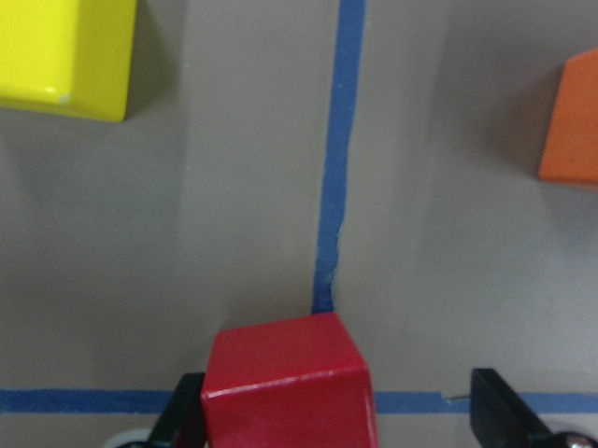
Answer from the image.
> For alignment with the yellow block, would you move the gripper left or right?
left
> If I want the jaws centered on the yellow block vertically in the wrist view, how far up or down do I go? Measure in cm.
up 10.6 centimeters
